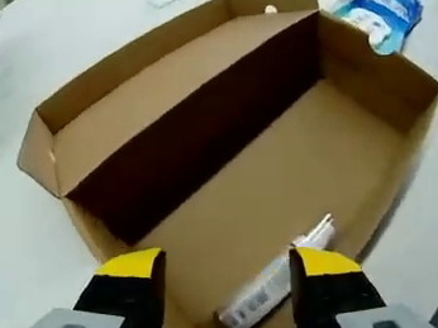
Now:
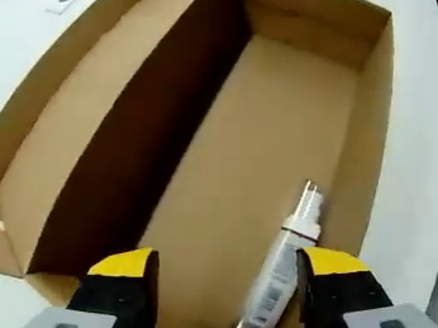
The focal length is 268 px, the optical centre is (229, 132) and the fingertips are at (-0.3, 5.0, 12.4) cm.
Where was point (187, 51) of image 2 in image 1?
[261, 75]
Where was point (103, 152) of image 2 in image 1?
[155, 139]
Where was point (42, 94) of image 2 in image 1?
[123, 72]
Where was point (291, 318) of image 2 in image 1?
[272, 321]
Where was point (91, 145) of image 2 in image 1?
[148, 129]
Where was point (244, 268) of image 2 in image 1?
[245, 269]
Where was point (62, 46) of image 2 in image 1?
[156, 36]
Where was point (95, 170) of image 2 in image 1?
[144, 152]
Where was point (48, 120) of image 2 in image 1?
[119, 96]
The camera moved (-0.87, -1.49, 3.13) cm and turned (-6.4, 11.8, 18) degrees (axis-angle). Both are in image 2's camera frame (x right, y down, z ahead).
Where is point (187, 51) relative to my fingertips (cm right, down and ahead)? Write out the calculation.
Same point in image 1: (261, 75)
Lens distortion: small
With the camera's turn undone = (261, 75) rotated by (6.4, -11.8, -18) degrees = (182, 44)
Disparity in y = 44 - 51 = -7 px, too small to triangulate
Depth ≈ 20.0 cm
Right of the camera ≈ -3.2 cm
Down from the camera ≈ -6.3 cm
Offset = (right, down, depth) - fingertips = (-3.2, -6.3, 20.0) - (-0.3, 5.0, 12.4) = (-2.9, -11.3, 7.6) cm
Between the fingers? no
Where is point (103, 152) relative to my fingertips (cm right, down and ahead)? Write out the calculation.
Same point in image 1: (155, 139)
Lens distortion: too large to triangulate
Depth ≈ 14.6 cm
Right of the camera ≈ -7.4 cm
Down from the camera ≈ 1.2 cm
Offset = (right, down, depth) - fingertips = (-7.4, 1.2, 14.6) - (-0.3, 5.0, 12.4) = (-7.1, -3.8, 2.2) cm
Between the fingers? no
